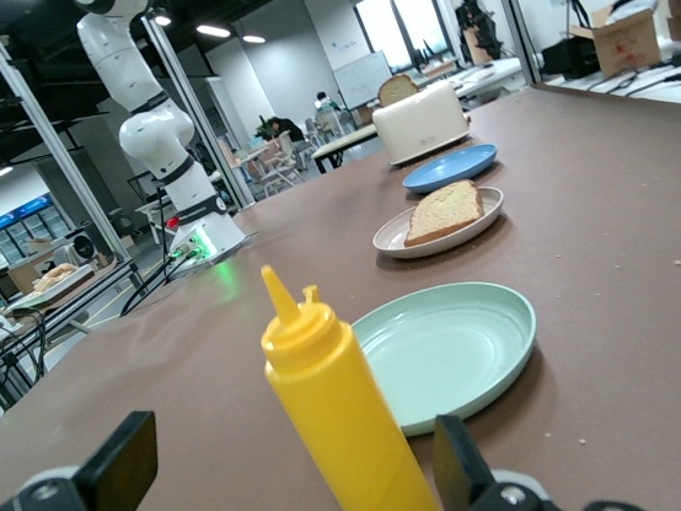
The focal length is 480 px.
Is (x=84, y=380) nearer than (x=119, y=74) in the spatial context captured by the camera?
Yes

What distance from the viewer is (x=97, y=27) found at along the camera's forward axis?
41.53 inches

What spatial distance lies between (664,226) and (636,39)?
95.6 cm

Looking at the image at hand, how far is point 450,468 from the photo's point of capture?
129mm

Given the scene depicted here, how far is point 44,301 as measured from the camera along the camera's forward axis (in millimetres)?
1782

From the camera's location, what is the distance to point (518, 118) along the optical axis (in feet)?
4.016

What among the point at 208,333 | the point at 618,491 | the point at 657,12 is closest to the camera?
the point at 618,491

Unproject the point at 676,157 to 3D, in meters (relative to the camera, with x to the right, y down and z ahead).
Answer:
(0.421, -0.122, 0.597)

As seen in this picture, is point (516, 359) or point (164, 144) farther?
point (164, 144)

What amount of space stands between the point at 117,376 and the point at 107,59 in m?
0.750

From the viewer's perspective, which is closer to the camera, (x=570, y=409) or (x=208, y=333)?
(x=570, y=409)

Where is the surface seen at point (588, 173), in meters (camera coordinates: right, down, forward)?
(0.348, -0.115, 0.671)

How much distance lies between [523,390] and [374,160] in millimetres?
1321

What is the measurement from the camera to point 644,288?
39.0 cm

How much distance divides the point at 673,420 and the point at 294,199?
135.5 centimetres

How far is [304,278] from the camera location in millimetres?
783

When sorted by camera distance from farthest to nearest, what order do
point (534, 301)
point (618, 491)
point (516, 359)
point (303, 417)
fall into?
point (534, 301)
point (516, 359)
point (618, 491)
point (303, 417)

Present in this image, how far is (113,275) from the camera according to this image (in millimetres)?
1962

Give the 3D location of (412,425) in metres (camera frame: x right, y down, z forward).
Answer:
(0.047, 0.113, 0.315)

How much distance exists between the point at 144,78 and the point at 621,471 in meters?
1.190

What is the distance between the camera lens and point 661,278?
15.46 inches

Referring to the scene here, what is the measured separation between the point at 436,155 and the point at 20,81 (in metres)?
1.681

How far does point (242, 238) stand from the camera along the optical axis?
1.270m
